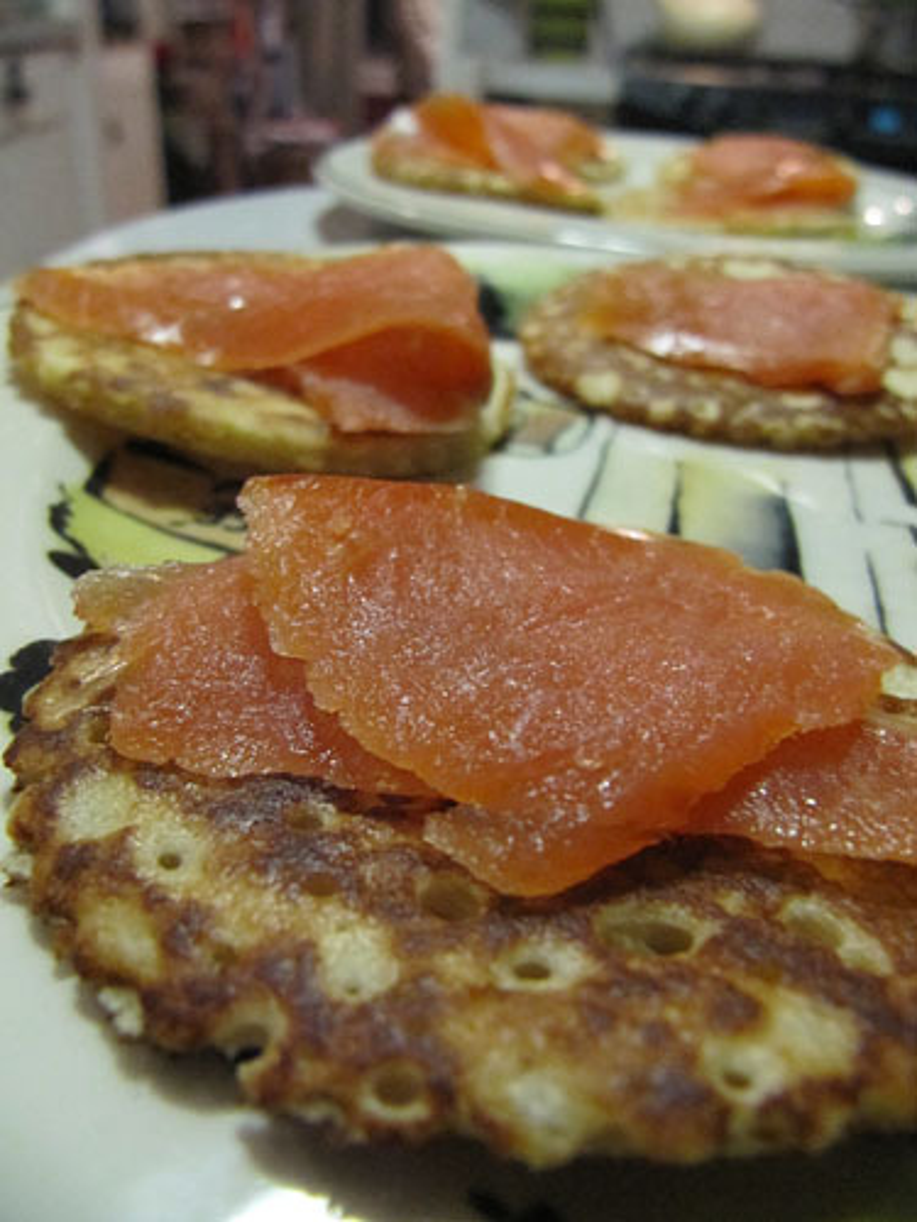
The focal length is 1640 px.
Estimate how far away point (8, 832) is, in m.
0.212
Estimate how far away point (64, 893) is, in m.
0.205
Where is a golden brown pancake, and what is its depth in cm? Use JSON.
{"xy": [737, 216], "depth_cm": 47.7}
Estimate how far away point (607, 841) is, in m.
0.208
